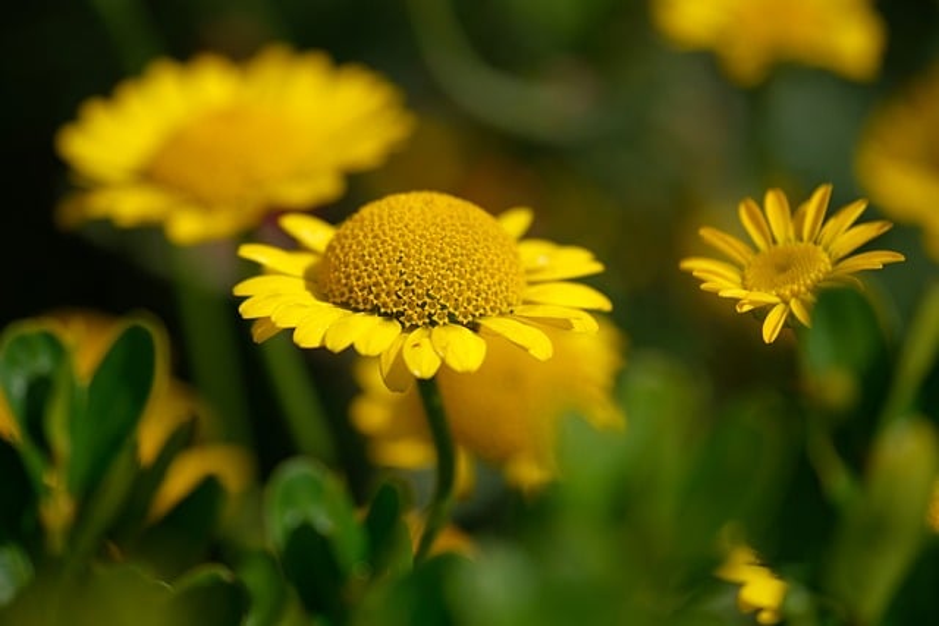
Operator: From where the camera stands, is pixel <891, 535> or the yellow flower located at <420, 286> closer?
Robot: pixel <891, 535>
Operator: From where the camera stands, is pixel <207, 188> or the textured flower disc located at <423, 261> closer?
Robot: the textured flower disc located at <423, 261>
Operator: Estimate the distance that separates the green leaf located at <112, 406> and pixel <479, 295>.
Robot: 1.2 inches
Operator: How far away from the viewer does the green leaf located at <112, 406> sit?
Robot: 6.9 inches
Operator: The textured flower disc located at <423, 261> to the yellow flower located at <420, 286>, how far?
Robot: 0.1 inches
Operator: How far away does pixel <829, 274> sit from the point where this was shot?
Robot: 6.4 inches
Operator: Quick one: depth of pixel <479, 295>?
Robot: 7.0 inches
